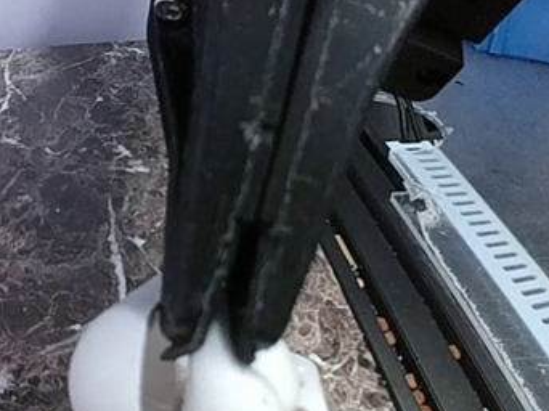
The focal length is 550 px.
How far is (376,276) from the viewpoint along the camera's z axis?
294 millimetres

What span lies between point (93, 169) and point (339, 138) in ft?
1.059

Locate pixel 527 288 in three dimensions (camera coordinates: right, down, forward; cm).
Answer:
(14.5, 4.7, 29.0)

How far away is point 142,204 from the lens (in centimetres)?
33.1

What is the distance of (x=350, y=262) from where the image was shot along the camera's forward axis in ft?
1.022

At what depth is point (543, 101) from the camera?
53.4cm

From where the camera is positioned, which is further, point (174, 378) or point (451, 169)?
point (451, 169)

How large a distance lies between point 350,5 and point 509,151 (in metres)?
0.409

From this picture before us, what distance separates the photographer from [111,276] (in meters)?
0.276

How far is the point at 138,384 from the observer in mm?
64

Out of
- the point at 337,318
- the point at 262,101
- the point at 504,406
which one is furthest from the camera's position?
the point at 337,318

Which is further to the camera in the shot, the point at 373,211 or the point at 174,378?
the point at 373,211

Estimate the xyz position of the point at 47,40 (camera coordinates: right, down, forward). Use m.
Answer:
(-0.281, -0.206, 0.626)

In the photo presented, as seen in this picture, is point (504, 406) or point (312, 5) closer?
point (312, 5)

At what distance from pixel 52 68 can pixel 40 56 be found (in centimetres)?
3.8

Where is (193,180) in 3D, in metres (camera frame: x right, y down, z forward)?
(-0.009, -0.003, 0.061)

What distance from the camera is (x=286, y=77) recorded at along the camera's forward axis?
0.207 feet

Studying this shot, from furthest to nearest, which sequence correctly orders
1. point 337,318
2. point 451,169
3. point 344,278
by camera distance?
point 451,169 → point 344,278 → point 337,318

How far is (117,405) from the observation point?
0.063 m

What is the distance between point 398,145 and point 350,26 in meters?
0.368

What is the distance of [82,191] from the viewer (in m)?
0.336
